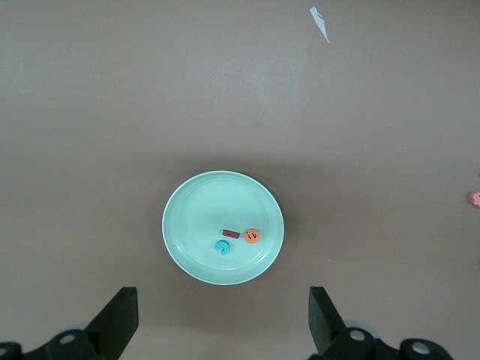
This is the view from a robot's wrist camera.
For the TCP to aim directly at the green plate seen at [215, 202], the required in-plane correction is 3.5 cm left and 0.3 cm up.
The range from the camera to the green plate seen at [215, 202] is 48.4 cm.
